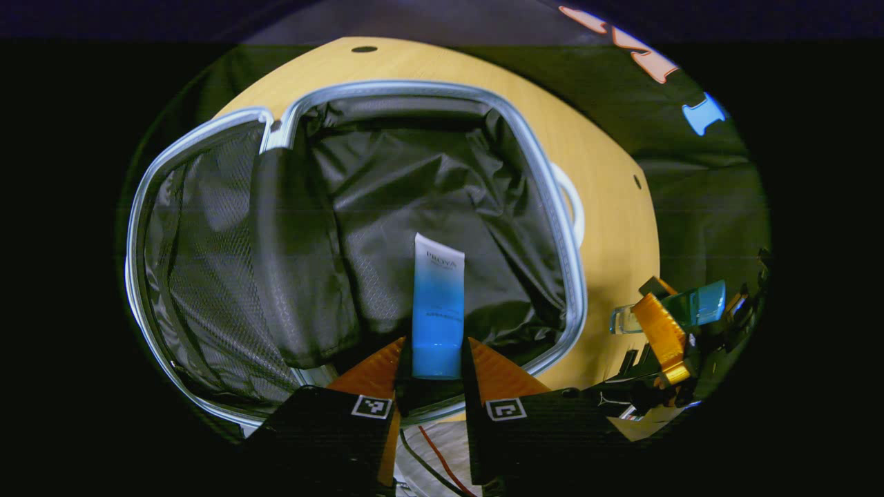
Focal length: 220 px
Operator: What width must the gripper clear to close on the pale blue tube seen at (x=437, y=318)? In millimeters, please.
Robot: 35 millimeters or so.
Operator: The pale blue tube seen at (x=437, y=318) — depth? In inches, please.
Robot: It's 5.4 inches away.
